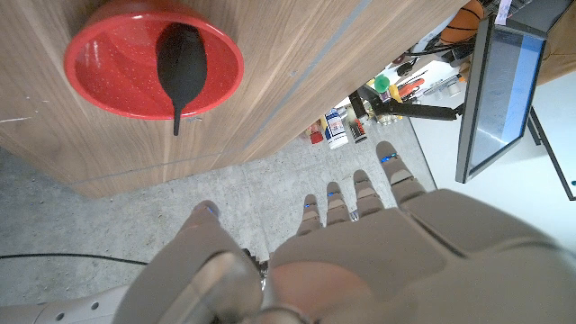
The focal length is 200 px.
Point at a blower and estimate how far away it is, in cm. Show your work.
Pixel: (180, 67)
Edges: (160, 82), (206, 73)
Apparent span = sqrt((206 - 160)^2 + (82 - 73)^2) = 47 px
Real span: about 5.2 cm
Distance = focal length * real span / apparent span = 200 * 5.2 / 47 = 22.1 cm
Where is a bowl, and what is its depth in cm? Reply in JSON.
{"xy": [99, 67], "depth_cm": 21.0}
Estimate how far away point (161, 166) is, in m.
0.61
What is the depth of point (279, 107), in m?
0.53
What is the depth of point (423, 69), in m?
1.19
